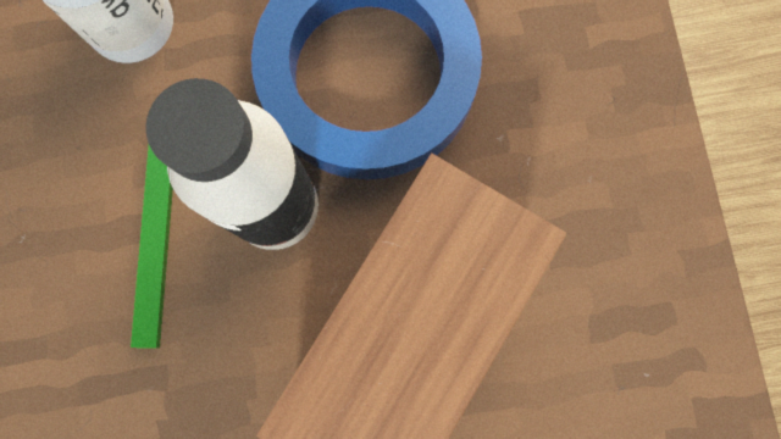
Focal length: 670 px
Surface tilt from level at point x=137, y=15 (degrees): 90 deg
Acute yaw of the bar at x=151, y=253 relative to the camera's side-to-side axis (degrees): 88 deg
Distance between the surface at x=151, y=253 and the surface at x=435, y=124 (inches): 6.0 inches
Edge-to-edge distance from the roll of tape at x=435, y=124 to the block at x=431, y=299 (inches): 0.6 inches
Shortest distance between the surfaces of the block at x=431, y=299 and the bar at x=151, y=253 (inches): 2.8 inches
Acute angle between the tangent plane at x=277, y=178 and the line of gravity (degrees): 18 deg
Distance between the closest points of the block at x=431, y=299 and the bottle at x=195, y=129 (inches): 1.6 inches
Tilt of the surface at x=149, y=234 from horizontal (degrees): 0 deg
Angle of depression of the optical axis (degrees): 81 deg
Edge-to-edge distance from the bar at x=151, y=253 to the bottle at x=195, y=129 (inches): 1.2 inches
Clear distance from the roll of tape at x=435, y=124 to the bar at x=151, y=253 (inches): 1.9 inches
